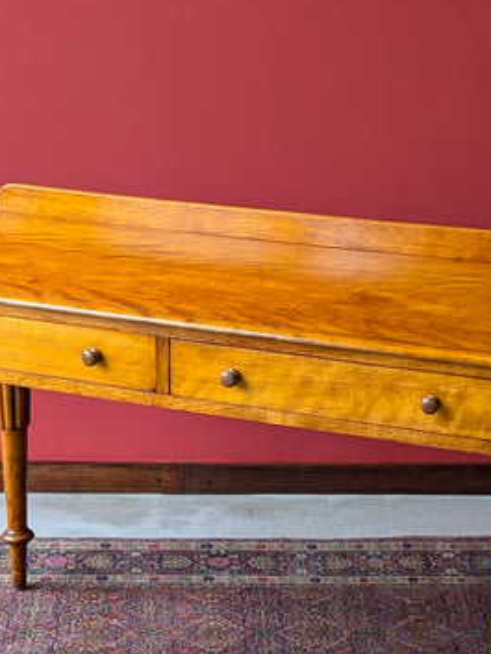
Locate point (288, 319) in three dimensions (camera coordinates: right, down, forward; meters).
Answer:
(0.07, -0.01, 2.53)

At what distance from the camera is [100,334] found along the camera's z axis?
262 centimetres

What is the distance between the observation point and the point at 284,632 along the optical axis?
10.7 ft

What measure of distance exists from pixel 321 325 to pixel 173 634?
1.08 metres

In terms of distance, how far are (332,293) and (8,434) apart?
3.49 ft

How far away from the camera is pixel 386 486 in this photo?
4.12 meters

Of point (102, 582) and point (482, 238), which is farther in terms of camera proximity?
point (102, 582)

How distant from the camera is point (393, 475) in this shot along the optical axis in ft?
13.5

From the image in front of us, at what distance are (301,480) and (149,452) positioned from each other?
0.44 m

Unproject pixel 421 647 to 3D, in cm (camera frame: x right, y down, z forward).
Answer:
(40, 72, 321)

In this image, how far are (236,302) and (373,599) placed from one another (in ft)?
3.68

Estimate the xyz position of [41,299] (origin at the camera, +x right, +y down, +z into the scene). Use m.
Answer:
(-0.37, -0.05, 2.63)

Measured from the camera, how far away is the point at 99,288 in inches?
107

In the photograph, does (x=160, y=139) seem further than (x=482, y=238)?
Yes

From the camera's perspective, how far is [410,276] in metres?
2.84

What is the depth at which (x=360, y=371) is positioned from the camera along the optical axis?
244 cm

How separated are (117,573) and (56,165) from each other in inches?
44.5

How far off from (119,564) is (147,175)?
106cm

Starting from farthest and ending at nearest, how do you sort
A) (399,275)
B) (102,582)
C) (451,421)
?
(102,582) → (399,275) → (451,421)

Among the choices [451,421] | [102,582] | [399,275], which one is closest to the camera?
[451,421]

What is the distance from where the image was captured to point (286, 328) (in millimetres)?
2476

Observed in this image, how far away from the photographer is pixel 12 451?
135 inches

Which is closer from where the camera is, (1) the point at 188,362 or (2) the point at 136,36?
(1) the point at 188,362
